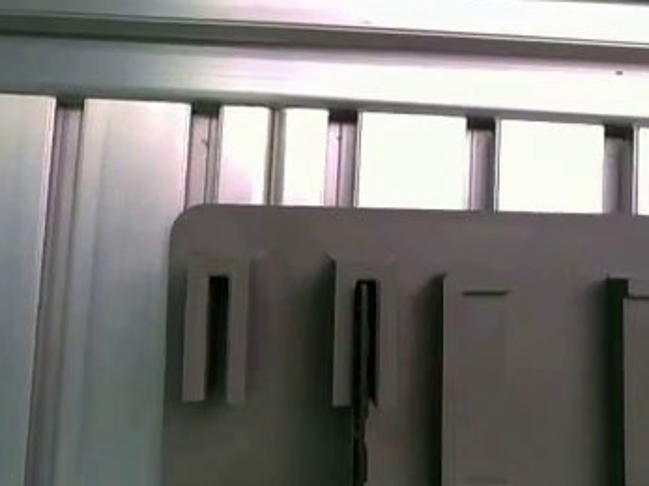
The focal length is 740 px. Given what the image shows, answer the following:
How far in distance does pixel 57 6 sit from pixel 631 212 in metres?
0.174

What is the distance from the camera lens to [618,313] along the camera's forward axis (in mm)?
201

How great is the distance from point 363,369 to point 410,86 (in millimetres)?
82

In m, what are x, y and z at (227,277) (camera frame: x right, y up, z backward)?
(-0.024, -0.008, -0.183)

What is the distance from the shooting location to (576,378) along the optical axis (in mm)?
206

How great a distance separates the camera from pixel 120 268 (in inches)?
8.07

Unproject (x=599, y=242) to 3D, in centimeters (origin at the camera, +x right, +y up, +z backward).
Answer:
(7.6, 0.0, -20.7)

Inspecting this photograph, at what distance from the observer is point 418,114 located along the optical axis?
8.31 inches

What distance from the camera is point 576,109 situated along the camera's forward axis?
0.213 meters

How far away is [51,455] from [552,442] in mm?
137

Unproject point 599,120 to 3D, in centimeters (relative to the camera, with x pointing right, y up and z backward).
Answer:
(7.9, 3.5, -21.4)

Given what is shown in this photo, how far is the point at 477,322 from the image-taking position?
0.196 meters

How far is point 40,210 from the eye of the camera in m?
0.204

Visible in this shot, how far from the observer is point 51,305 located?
20.4 cm

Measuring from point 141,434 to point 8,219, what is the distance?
0.070 metres

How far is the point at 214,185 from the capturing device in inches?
8.22

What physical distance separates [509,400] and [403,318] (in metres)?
0.037

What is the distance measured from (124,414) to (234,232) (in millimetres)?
59
